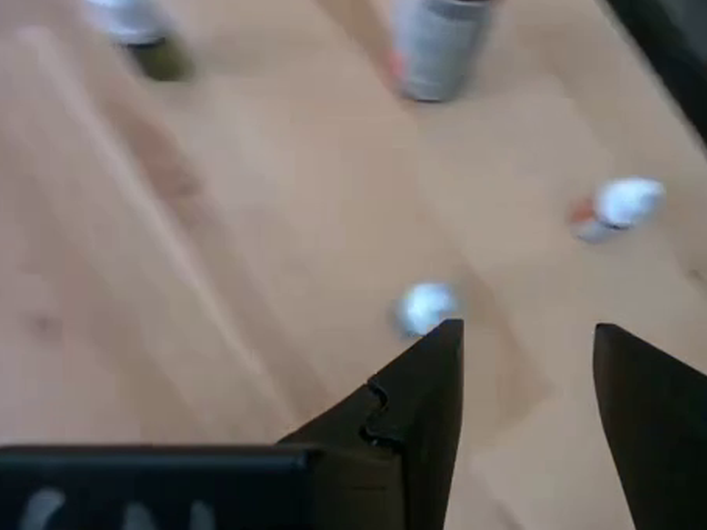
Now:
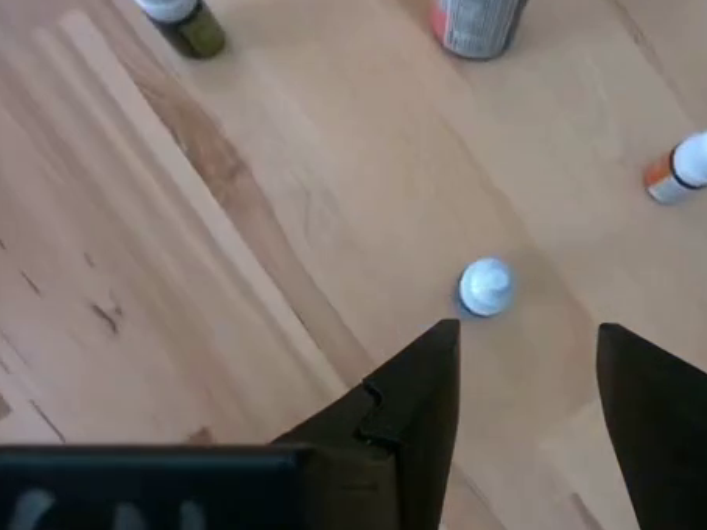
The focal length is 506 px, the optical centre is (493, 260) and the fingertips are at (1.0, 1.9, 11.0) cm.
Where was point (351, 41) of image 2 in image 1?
[311, 75]
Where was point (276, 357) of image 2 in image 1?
[221, 372]
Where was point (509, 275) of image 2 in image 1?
[452, 298]
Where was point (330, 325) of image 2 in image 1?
[277, 340]
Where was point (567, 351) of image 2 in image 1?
[500, 370]
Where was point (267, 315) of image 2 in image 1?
[214, 329]
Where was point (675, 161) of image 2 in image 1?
[597, 203]
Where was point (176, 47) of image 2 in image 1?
[139, 68]
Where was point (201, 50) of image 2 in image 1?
[165, 73]
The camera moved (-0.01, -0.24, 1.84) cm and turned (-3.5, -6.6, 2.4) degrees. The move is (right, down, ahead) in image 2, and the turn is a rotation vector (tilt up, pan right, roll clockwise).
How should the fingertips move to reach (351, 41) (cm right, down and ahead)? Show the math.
Same point in image 1: (311, 75)
Lens distortion: small
Corrected for the turn = (311, 75) rotated by (3.5, 6.6, -2.4) degrees = (363, 53)
Disparity in x = 363 - 351 = 12 px
Pixels from centre = 363 - 493 = -130 px
Depth = (focal length × move right - pixels from centre × move ahead) / disparity = (506 × (-0.01) - (-130) × 1.84) / 12 = (-5.06 - (-239.2)) / 12 = 234.14 / 12 = 19.5 cm
Right of the camera = (x - centre x) × depth / focal length = (351 - 493) × 19.5 / 506 = -5.5 cm
Down from the camera = (y - centre y) × depth / focal length = (41 - 260) × 19.5 / 506 = -8.4 cm
Offset = (right, down, depth) - fingertips = (-5.5, -8.4, 19.5) - (1.0, 1.9, 11.0) = (-6.5, -10.3, 8.5) cm
If I closed now, would that point be between the fingertips? no
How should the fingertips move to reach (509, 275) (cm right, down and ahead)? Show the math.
Same point in image 1: (452, 298)
Lens distortion: small
Corrected for the turn = (452, 298) rotated by (3.5, 6.6, -2.4) degrees = (511, 267)
Disparity in y = 267 - 275 = -8 px, too small to triangulate
Depth ≈ 15.8 cm
Right of the camera = (x - centre x) × depth / focal length = (509 - 493) × 15.8 / 506 = 0.5 cm
Down from the camera = (y - centre y) × depth / focal length = (275 - 260) × 15.8 / 506 = 0.5 cm
Offset = (right, down, depth) - fingertips = (0.5, 0.5, 15.8) - (1.0, 1.9, 11.0) = (-0.5, -1.4, 4.8) cm
If I closed now, would that point be between the fingertips? no
